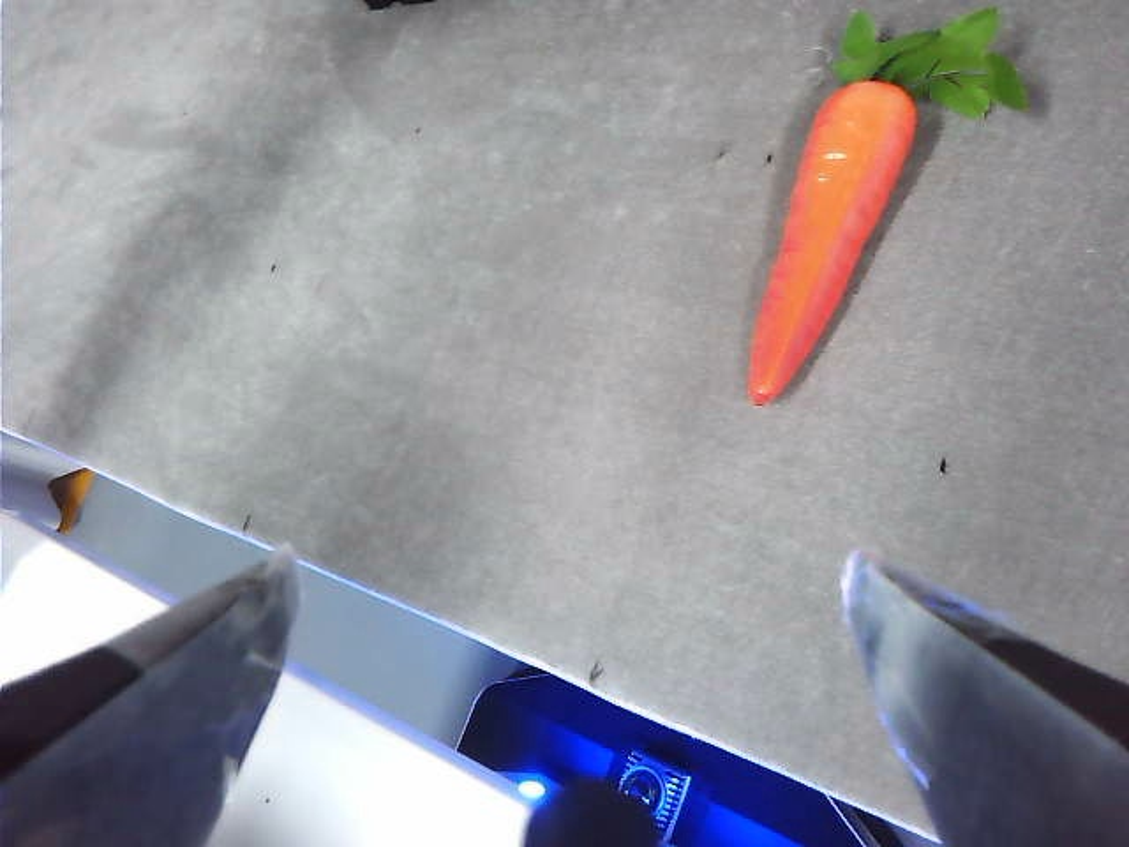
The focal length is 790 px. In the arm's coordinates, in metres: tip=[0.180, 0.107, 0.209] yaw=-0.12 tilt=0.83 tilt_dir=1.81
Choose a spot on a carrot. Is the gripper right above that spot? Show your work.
Carrot: at (829, 232)
Where the gripper would land: (765, 676)
Offset right in the picture ≈ 0.046 m
Offset up in the picture ≈ 0.169 m
Picture right, in the arm's axes = (cos(yaw), sin(yaw)) = (cos(-0.12), sin(-0.12)) = (0.993, -0.120)
Picture up, in the arm's axes = (-sin(yaw), cos(yaw)) = (0.120, 0.993)
Move = offset right × picture right + offset up × picture up = 0.046 × (0.993, -0.120) + 0.169 × (0.120, 0.993) = (0.066, 0.162) m
Target = tip + move = (0.180, 0.107) + (0.066, 0.162) = (0.246, 0.269) m
Length of the move = √(0.066² + 0.162²) = 0.175 m
Lined up (within 0.02 m)? 0.175 ≥ 0.02, so no
